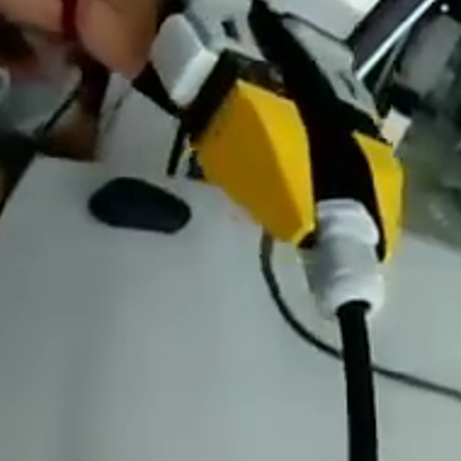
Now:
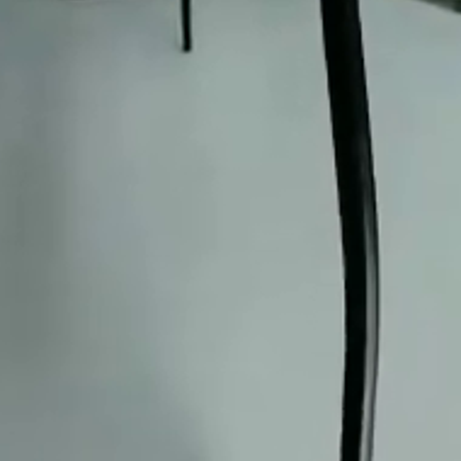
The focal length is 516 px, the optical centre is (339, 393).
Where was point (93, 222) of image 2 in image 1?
out of view
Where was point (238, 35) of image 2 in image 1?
[260, 305]
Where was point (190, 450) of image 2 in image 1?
out of view
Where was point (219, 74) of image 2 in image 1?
[242, 363]
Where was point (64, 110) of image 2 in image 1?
[100, 397]
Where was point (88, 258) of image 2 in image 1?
out of view
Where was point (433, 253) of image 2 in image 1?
out of view
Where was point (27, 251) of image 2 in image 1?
out of view
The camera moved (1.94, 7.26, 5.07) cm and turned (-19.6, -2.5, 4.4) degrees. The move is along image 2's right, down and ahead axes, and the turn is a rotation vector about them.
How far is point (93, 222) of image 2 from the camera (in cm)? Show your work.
Same point in image 1: out of view, so can't triangulate
Depth ≈ 19.1 cm
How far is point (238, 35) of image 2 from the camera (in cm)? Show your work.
Same point in image 1: (260, 305)
Lens distortion: too large to triangulate
Depth ≈ 32.5 cm
